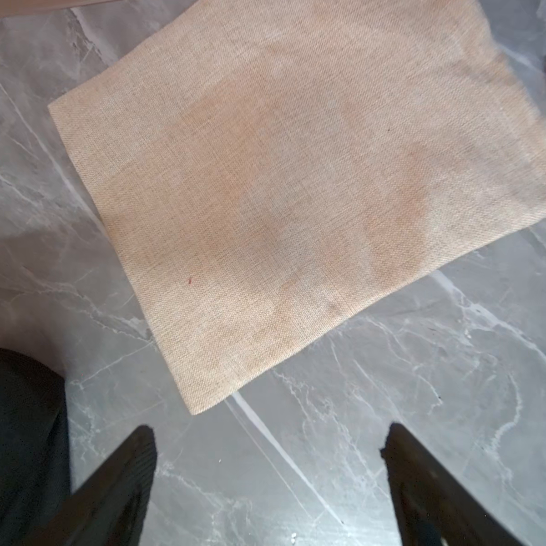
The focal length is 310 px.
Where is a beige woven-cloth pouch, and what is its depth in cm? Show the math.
Location: (303, 149)
Opposite edges: (117, 252), (492, 44)
Apparent size = √((492 − 117)² + (252 − 44)²) = 429 px
True size ≈ 24.1 cm
Depth = focal length × true size / apparent size = 310 × 24.1 / 429 = 17.4 cm
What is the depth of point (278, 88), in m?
0.185
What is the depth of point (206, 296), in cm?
18.3
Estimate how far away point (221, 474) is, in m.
0.179
